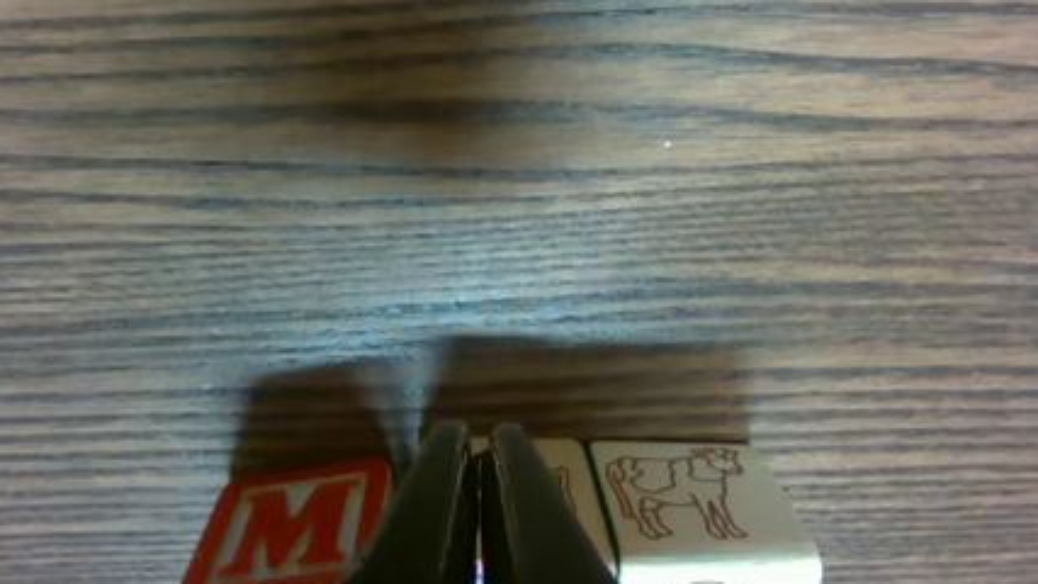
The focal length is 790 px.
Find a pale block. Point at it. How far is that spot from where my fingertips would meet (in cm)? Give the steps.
Where the fingertips would meet: pixel (472, 469), depth: about 9.5 cm
Pale block: pixel (720, 560), depth: about 11.3 cm
Forward = object depth - fingertip depth = 11.3 - 9.5 = 1.8 cm
Right of the fingertips: about 3.6 cm
Down from the fingertips: about 2.0 cm
Straight-line distance = sqrt(forward^2 + right^2 + down^2) = sqrt(1.8^2 + 3.6^2 + 2.0^2) = 4.5 cm
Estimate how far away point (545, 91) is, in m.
0.12
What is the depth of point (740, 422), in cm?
14.2
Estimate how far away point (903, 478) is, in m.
0.15
